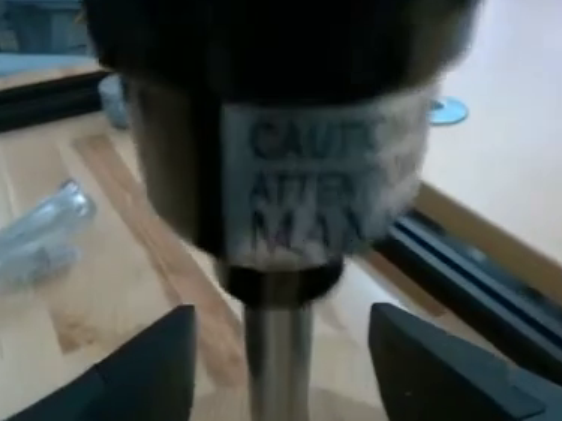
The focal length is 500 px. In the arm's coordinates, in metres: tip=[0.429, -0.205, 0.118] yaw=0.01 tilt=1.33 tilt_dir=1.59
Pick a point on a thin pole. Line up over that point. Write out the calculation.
Thin pole: at (279, 381)
Where the gripper would land: below the picture
Gap right in the picture ≈ -0.006 m
Gap up in the picture ≈ -0.019 m, ignoring height (the point only appears above the landing spot because of the viewpoint)
Picture right, in the arm's axes = (cos(yaw), sin(yaw)) = (cos(0.01), sin(0.01)) = (1.000, 0.010)
Picture up, in the arm's axes = (-sin(yaw), cos(yaw)) = (-0.010, 1.000)
Move = gap right · picture right + gap up · picture up = -0.006 · (1.000, 0.010) + (-0.019) · (-0.010, 1.000) = (-0.006, -0.019) m
Target = tip + move = (0.429, -0.205) + (-0.006, -0.019) = (0.423, -0.224) m
Distance to move = √((-0.006)² + (-0.019)²) = 0.01992 m
Already lined up (within 0.02 m)? 0.01992 < 0.02, so yes
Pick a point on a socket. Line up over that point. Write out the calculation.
Socket: at (278, 111)
Where the gripper would land: below the picture
Gap right in the picture ≈ -0.006 m
Gap up in the picture ≈ -0.027 m, ignoring height (the point only appears above the landing spot because of the viewpoint)
Picture right, in the arm's axes = (cos(yaw), sin(yaw)) = (cos(0.01), sin(0.01)) = (1.000, 0.010)
Picture up, in the arm's axes = (-sin(yaw), cos(yaw)) = (-0.010, 1.000)
Move = gap right · picture right + gap up · picture up = -0.006 · (1.000, 0.010) + (-0.027) · (-0.010, 1.000) = (-0.006, -0.027) m
Target = tip + move = (0.429, -0.205) + (-0.006, -0.027) = (0.423, -0.232) m
Distance to move = √((-0.006)² + (-0.027)²) = 0.028 m
Already lined up (within 0.02 m)? 0.028 ≥ 0.02, so no
